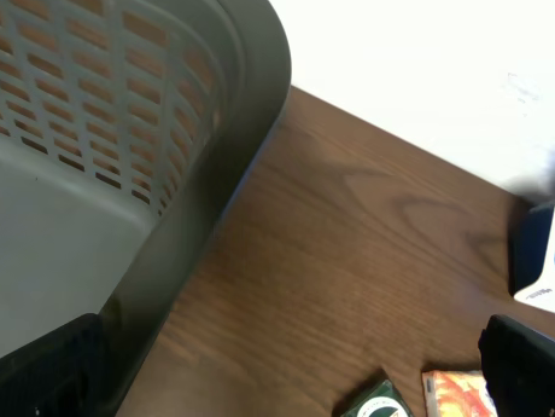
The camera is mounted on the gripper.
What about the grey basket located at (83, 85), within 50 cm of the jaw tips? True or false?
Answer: true
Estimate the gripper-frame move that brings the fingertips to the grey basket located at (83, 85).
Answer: 13.7 cm to the left, 2.7 cm up, 19.6 cm forward
